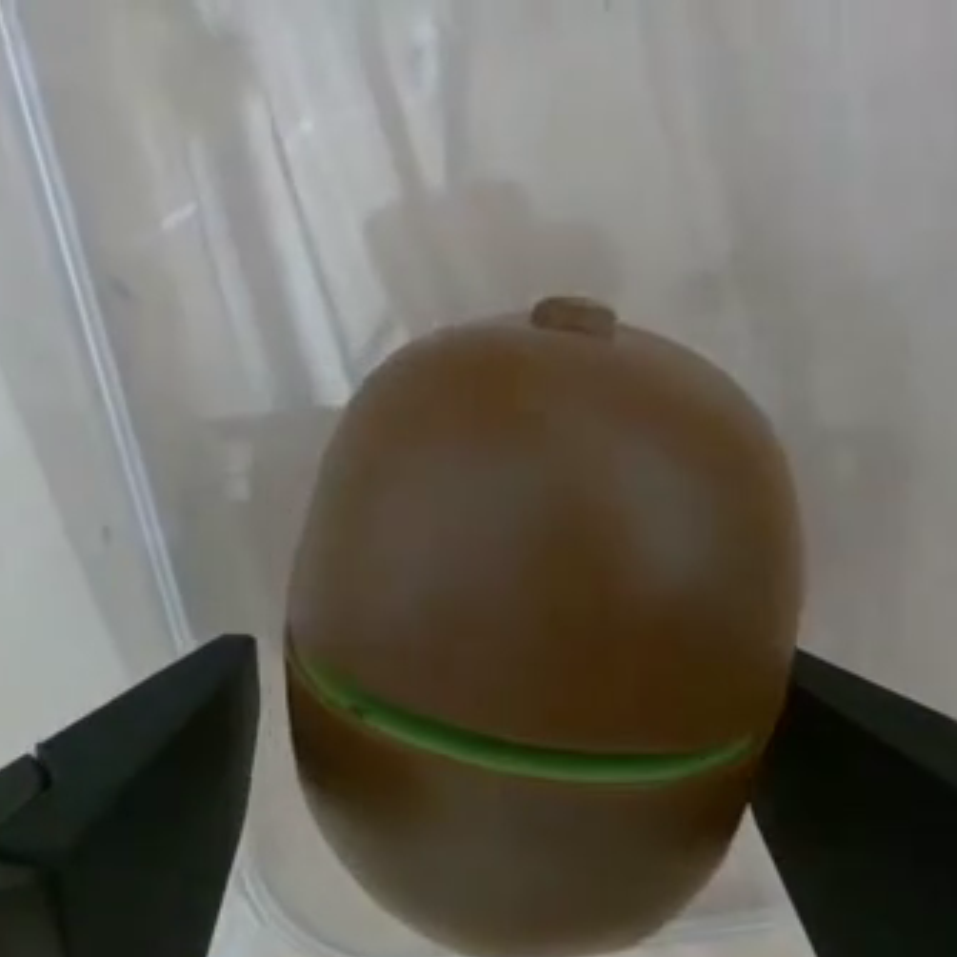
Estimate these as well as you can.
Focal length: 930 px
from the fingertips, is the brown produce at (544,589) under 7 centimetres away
yes

